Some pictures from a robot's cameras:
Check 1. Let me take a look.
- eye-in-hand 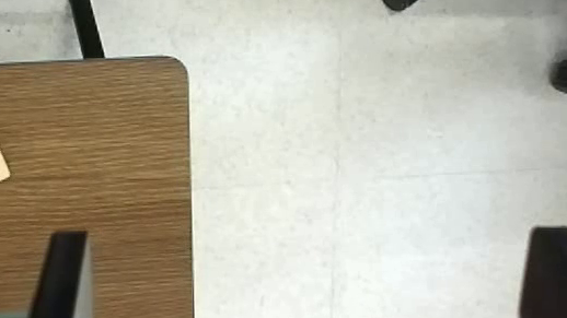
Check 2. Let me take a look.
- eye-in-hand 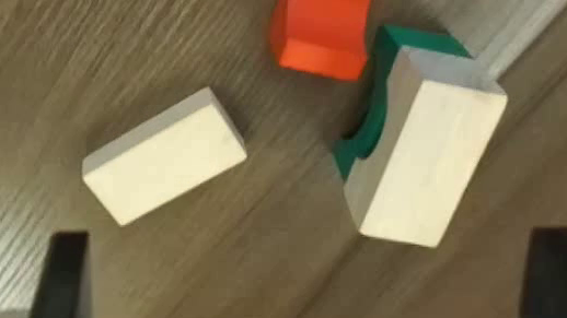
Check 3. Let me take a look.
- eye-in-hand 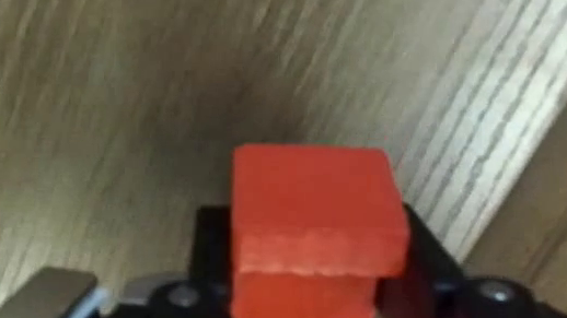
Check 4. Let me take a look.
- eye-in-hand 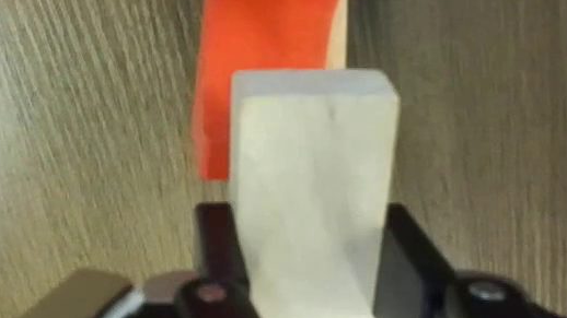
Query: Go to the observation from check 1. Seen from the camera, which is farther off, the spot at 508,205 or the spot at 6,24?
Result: the spot at 508,205
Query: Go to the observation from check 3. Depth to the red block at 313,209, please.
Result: 0.5ft
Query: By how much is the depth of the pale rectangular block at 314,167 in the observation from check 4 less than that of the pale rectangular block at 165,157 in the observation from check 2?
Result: 0.5ft
